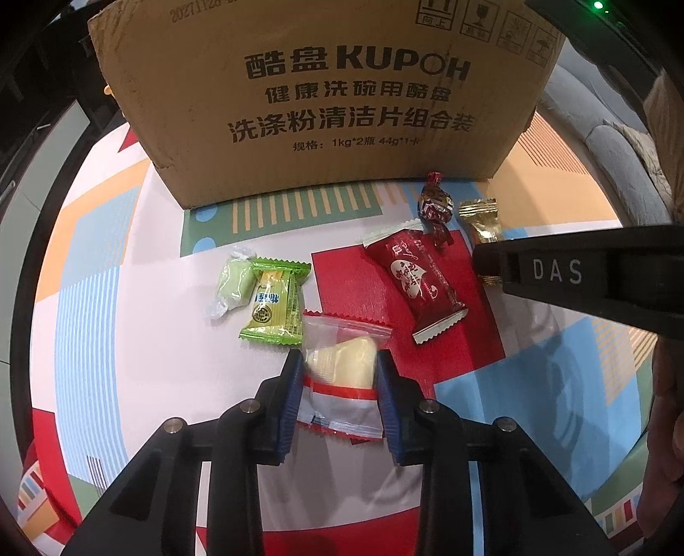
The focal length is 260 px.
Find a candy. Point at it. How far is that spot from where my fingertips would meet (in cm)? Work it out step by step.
Where the fingertips would meet: pixel (338, 359), depth ≈ 13.1 cm
Candy: pixel (276, 313), depth ≈ 12.5 cm
Forward = object depth - fingertip depth = 12.5 - 13.1 = -0.6 cm
Right of the fingertips ≈ -3.0 cm
Down from the fingertips ≈ -2.4 cm
Distance = √(forward² + right² + down²) = √((-0.6)² + (-3.0)² + (-2.4)²) = 3.9 cm
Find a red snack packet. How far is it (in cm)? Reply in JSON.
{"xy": [400, 248], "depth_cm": 13.2}
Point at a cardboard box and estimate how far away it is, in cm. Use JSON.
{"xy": [240, 97], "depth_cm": 9.0}
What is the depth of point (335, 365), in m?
0.116
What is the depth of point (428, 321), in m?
0.126
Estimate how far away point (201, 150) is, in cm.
11.3
